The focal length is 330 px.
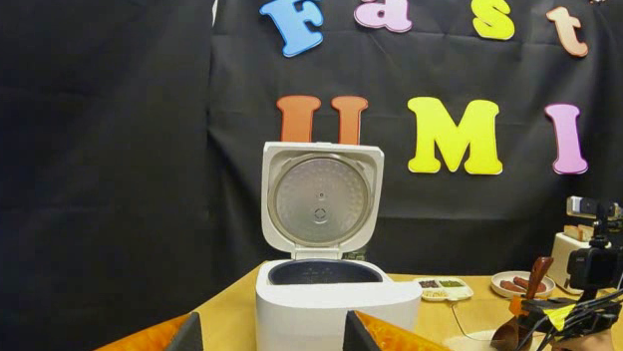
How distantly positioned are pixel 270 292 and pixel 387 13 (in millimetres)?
1173

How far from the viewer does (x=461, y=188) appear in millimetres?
1011

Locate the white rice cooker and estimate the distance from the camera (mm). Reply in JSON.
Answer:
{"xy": [319, 313], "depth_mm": 342}

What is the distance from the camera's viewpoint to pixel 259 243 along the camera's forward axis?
113.0 cm

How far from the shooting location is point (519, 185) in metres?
0.956

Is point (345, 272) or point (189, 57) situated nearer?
point (345, 272)

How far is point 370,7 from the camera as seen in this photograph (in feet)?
3.516

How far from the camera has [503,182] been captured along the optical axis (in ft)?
3.193

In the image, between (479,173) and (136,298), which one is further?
(479,173)

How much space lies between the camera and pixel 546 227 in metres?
0.918

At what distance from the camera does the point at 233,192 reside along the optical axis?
1143 mm

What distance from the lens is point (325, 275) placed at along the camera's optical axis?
23.19 inches

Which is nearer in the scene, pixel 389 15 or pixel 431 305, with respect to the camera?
pixel 431 305

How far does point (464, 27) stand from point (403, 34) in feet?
0.851

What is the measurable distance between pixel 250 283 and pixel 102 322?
49.0cm

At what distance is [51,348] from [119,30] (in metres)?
1.066

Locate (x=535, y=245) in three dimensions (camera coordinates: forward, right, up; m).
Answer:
(0.927, 0.826, -0.285)

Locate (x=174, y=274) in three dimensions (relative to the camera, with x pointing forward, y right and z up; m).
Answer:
(0.961, -0.459, -0.384)
